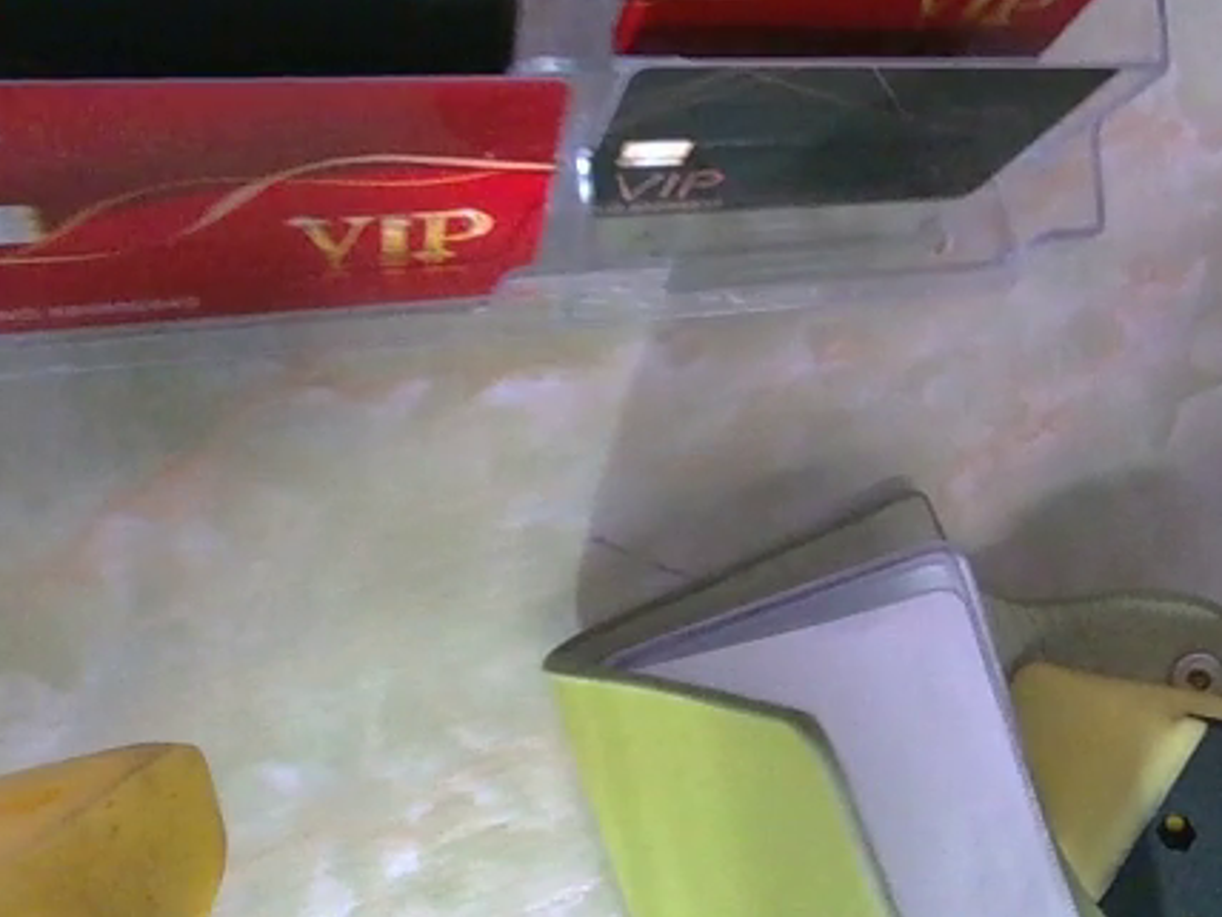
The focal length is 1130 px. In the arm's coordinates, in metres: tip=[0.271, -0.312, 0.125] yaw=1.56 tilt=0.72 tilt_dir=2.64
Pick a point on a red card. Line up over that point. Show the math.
Red card: pixel (52, 201)
Where the gripper would land: (532, 618)
Offset right in the image ≈ -0.072 m
Offset up in the image ≈ 0.058 m
Image right, in the arm's axes = (cos(yaw), sin(yaw)) = (cos(1.56), sin(1.56)) = (0.011, 1.000)
Image up, in the arm's axes = (-sin(yaw), cos(yaw)) = (-1.000, 0.011)
Move = offset right × image right + offset up × image up = -0.072 × (0.011, 1.000) + 0.058 × (-1.000, 0.011) = (-0.059, -0.071) m
Goal = tip + move = (0.271, -0.312) + (-0.059, -0.071) = (0.212, -0.383) m
Distance to move = √((-0.059)² + (-0.071)²) = 0.092 m
Lined up before moving (within 0.02 m)? 0.092 ≥ 0.02, so no
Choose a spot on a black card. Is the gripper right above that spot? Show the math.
Black card: pixel (698, 135)
Where the gripper would land: (532, 618)
Offset right in the image ≈ 0.017 m
Offset up in the image ≈ 0.078 m
Image right, in the arm's axes = (cos(yaw), sin(yaw)) = (cos(1.56), sin(1.56)) = (0.011, 1.000)
Image up, in the arm's axes = (-sin(yaw), cos(yaw)) = (-1.000, 0.011)
Move = offset right × image right + offset up × image up = 0.017 × (0.011, 1.000) + 0.078 × (-1.000, 0.011) = (-0.078, 0.018) m
Goal = tip + move = (0.271, -0.312) + (-0.078, 0.018) = (0.193, -0.294) m
Distance to move = √((-0.078)² + 0.018²) = 0.080 m
Lined up (within 0.02 m)? 0.080 ≥ 0.02, so no
